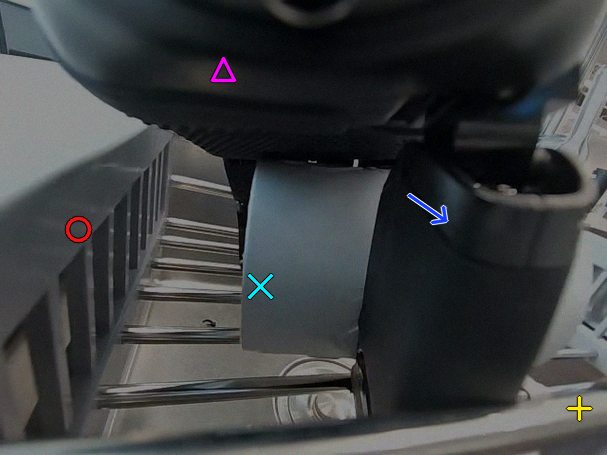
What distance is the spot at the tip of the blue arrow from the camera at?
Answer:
4.5 cm.
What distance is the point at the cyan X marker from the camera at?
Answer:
7.7 cm.
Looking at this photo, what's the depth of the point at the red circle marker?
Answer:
9.6 cm.
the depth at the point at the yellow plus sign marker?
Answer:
5.5 cm.
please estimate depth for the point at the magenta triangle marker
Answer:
4.2 cm.
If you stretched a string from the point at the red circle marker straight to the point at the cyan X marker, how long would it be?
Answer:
7.2 cm.
